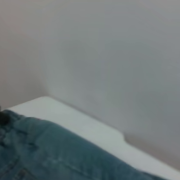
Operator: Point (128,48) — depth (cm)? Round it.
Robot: 60 centimeters
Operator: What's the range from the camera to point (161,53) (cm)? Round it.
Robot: 54 centimeters
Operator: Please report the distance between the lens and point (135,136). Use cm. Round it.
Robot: 67 centimeters
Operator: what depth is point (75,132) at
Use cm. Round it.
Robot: 74 centimeters
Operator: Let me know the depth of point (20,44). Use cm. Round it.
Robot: 97 centimeters
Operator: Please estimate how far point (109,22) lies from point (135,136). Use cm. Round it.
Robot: 26 centimeters
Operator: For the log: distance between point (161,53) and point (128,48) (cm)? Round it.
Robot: 9 centimeters
